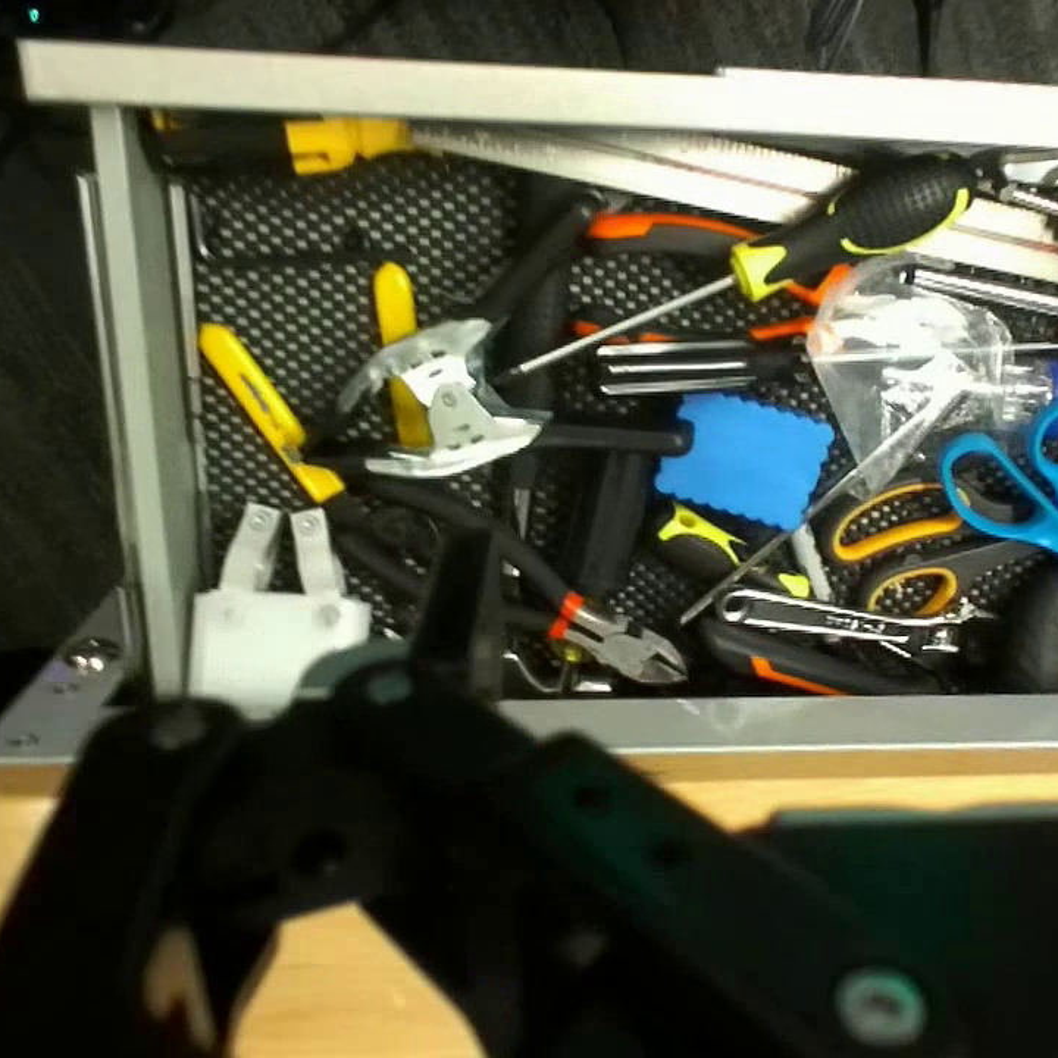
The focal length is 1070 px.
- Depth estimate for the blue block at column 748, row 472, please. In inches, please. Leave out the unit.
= 17.1
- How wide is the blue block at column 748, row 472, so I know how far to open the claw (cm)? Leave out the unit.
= 5.3
